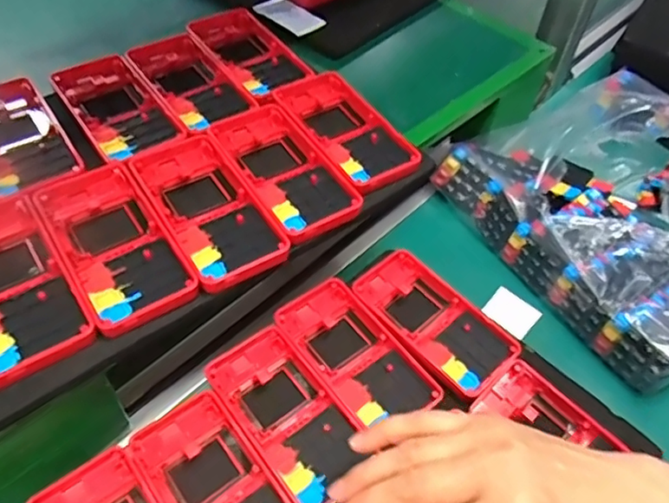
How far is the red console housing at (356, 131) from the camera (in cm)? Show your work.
Opposite edges: (302, 79), (398, 180)
True size ≈ 10.8 cm
Size in pixels = √((398 − 302)² + (180 − 79)²) = 139 px
Focal length ≈ 580 px
Distance from the camera = focal length × true size / size in pixels = 580 × 10.8 / 139 = 45.1 cm
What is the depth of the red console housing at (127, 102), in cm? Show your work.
Opposite edges: (50, 76), (187, 134)
True size ≈ 11.3 cm
Size in pixels = √((187 − 50)² + (134 − 76)²) = 149 px
Distance from the camera = focal length × true size / size in pixels = 580 × 11.3 / 149 = 44.0 cm
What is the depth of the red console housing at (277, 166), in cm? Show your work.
Opposite edges: (245, 112), (334, 228)
True size ≈ 10.4 cm
Size in pixels = √((334 − 245)² + (228 − 112)²) = 146 px
Distance from the camera = focal length × true size / size in pixels = 580 × 10.4 / 146 = 41.3 cm
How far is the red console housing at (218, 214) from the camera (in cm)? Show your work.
Opposite edges: (170, 142), (253, 276)
True size ≈ 10.5 cm
Size in pixels = √((253 − 170)² + (276 − 142)²) = 158 px
Distance from the camera = focal length × true size / size in pixels = 580 × 10.5 / 158 = 38.5 cm
